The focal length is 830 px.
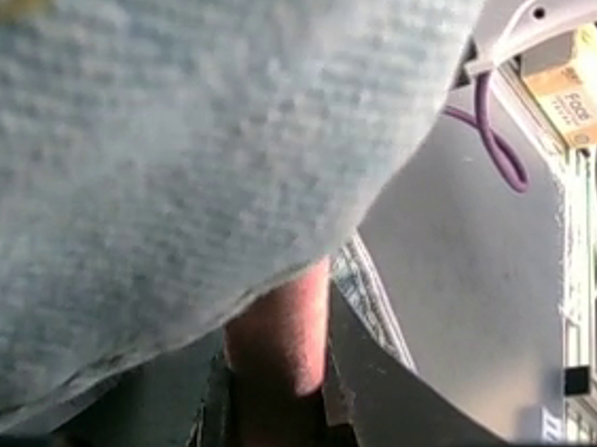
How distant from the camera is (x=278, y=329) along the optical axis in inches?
4.03

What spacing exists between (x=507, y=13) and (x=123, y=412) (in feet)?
1.18

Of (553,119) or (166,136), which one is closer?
(166,136)

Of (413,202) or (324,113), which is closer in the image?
(324,113)

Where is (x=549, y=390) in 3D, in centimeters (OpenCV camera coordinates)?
(23.4, 15.6, 77.7)

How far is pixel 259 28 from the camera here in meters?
0.07

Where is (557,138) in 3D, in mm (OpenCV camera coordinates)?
(302, -99, 958)

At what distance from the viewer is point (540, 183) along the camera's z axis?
880 mm

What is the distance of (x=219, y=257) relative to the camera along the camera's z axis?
8.2 centimetres

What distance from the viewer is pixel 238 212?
8.0 centimetres

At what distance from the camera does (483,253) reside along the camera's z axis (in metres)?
0.74

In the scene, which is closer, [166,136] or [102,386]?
[166,136]

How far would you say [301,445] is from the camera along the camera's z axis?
120 millimetres

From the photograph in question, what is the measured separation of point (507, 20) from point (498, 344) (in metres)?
0.38

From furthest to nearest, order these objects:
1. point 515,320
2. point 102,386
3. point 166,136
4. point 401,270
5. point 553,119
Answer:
point 553,119 > point 515,320 > point 401,270 > point 102,386 > point 166,136

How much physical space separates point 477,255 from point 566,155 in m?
0.31

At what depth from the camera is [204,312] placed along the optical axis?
8.7 centimetres

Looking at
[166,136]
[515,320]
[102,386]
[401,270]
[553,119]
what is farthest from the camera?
[553,119]

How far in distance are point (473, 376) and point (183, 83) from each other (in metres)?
0.64

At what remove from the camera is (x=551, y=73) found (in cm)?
88.7

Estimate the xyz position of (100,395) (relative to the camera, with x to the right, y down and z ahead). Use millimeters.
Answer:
(-21, 19, 90)

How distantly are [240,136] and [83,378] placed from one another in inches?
1.34
